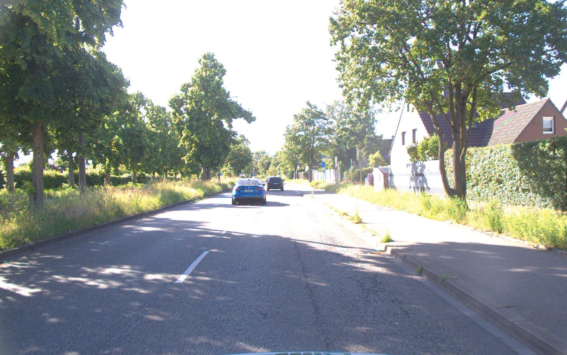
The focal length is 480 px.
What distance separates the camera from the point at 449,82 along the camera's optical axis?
52.4 ft

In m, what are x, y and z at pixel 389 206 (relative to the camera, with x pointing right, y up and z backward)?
(4.21, -1.27, -19.72)

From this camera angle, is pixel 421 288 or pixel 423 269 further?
pixel 423 269

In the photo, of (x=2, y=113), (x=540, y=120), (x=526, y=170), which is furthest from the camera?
(x=540, y=120)

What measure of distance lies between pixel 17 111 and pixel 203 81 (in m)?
35.2

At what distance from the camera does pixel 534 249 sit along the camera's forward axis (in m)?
8.41

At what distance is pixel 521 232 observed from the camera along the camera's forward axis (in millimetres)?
9827

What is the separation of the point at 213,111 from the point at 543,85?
43.4 meters

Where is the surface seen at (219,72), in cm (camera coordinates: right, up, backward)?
(-791, 1123, -5501)

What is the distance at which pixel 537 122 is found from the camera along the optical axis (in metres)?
32.8

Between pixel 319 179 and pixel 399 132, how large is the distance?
1919 centimetres

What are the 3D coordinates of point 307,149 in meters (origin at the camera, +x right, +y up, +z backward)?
(2.90, 3.56, -70.89)

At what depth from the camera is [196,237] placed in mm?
12201

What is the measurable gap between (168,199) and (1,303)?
17891mm

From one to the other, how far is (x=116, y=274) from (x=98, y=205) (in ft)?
27.9

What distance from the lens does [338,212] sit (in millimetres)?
18648

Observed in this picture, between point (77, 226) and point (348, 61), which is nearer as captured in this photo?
point (77, 226)

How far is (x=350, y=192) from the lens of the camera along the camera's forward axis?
3097cm

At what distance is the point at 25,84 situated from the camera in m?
13.2

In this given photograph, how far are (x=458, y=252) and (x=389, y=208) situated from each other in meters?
10.3

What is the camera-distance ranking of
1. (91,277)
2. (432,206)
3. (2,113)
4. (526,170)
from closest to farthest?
(91,277) → (2,113) → (432,206) → (526,170)

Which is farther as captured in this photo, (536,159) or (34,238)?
(536,159)

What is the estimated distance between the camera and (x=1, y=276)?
7.67 m
